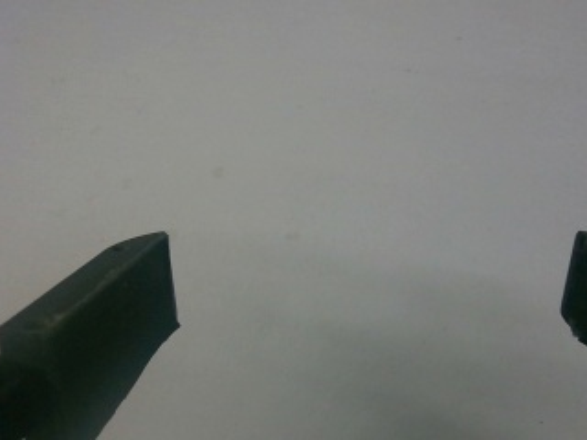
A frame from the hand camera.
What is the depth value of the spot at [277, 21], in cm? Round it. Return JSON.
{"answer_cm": 31}
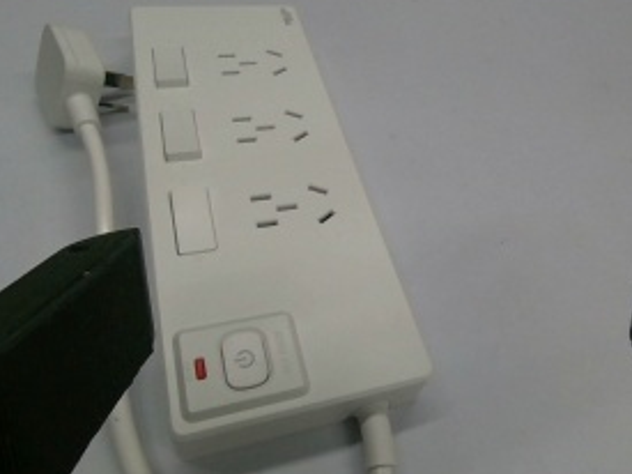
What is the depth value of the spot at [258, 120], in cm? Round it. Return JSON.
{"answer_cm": 22}
